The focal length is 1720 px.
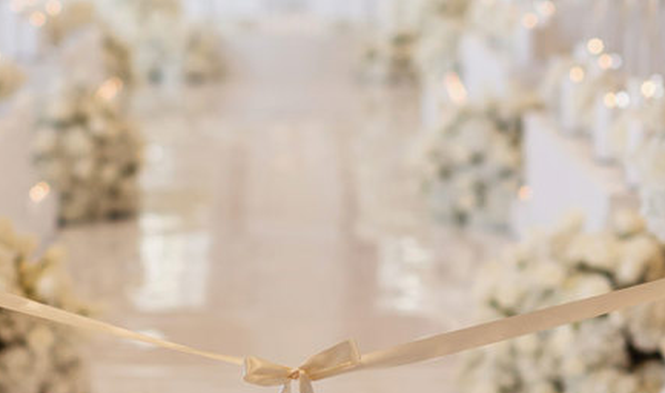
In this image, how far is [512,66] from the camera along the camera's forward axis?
8.42 m

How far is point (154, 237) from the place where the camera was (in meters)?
7.42

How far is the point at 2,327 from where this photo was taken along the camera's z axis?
4.78 metres

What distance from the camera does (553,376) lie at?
189 inches

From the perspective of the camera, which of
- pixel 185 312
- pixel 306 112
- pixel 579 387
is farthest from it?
pixel 306 112

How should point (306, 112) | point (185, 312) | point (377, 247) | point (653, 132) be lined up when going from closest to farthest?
point (653, 132) < point (185, 312) < point (377, 247) < point (306, 112)

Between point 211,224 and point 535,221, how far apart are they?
60.5 inches

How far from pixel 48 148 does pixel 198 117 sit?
3.71 meters

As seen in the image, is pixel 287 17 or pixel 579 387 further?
pixel 287 17

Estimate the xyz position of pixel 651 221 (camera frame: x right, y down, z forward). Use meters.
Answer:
(0.70, 0.05, 3.80)

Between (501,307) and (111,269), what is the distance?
2.12 meters

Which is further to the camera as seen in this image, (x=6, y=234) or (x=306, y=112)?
(x=306, y=112)

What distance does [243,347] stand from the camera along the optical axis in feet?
18.4

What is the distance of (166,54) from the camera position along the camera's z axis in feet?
42.3

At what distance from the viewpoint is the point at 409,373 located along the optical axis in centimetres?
530

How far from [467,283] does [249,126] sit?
14.9 ft

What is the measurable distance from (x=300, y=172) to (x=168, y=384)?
417 centimetres

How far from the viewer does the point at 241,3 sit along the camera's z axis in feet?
52.6

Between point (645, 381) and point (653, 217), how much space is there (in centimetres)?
108

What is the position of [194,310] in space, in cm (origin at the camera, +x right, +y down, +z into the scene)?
(-49, 41, 609)

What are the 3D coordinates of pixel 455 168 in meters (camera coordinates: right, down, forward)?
(0.55, -0.13, 7.74)

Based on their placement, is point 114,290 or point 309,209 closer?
point 114,290

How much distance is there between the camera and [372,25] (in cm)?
1448
